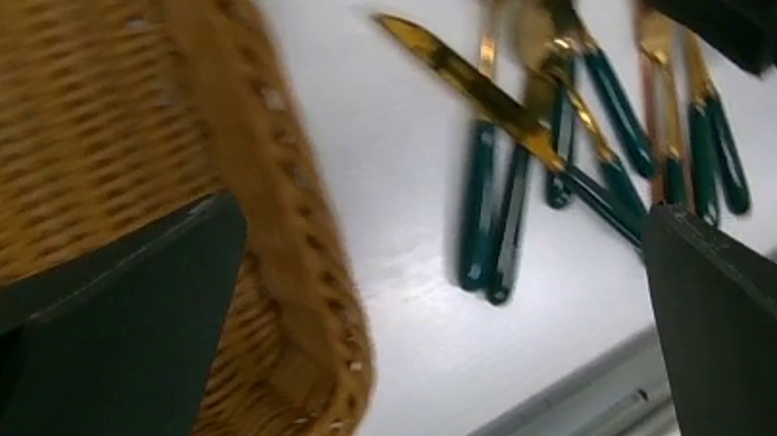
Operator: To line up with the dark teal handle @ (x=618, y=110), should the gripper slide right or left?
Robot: Right.
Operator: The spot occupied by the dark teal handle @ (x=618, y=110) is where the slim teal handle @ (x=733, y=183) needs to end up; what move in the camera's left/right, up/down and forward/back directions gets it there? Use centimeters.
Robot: 7.9 centimeters left, then 4.2 centimeters up, then 5.0 centimeters back.
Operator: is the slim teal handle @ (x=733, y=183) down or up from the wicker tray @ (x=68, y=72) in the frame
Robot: Down.
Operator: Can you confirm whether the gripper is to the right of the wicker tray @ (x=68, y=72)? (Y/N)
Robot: Y.
